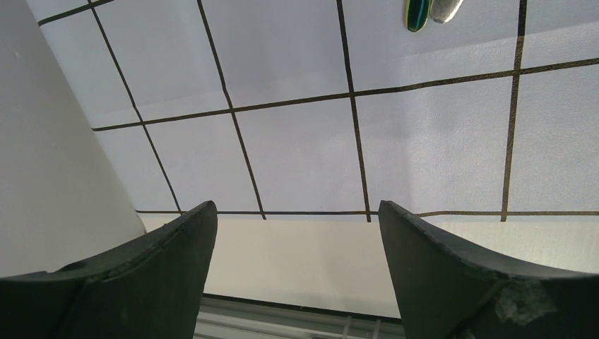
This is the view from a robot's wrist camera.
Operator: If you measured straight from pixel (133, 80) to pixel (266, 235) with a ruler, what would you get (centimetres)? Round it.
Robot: 16 centimetres
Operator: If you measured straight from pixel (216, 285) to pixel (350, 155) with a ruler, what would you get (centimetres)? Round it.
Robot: 21 centimetres
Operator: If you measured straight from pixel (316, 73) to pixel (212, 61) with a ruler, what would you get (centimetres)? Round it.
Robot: 7 centimetres
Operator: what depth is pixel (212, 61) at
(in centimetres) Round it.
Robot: Somewhere near 19 centimetres.
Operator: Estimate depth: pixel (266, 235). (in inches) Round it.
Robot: Roughly 10 inches from the viewpoint.
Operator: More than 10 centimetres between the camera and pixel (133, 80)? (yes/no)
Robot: Yes.
